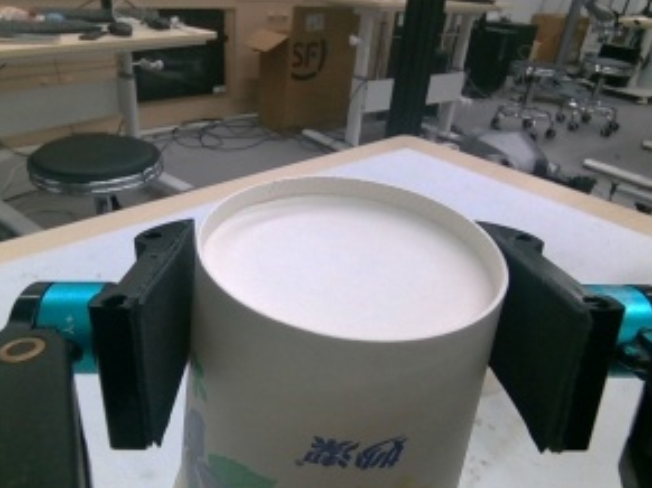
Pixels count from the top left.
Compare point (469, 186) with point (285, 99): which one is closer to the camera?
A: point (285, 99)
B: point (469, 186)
B
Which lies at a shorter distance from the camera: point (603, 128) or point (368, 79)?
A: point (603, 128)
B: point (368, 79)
B
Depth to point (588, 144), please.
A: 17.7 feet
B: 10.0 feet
B
